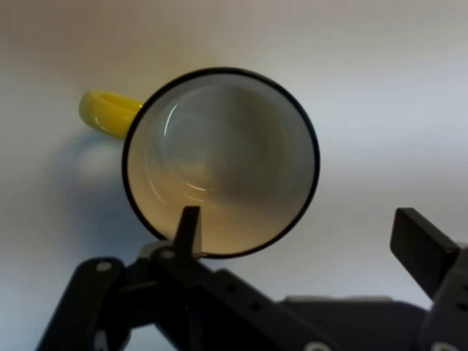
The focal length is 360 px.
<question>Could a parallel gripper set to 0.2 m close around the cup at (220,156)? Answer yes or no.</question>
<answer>yes</answer>
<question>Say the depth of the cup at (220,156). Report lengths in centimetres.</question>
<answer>25.5</answer>
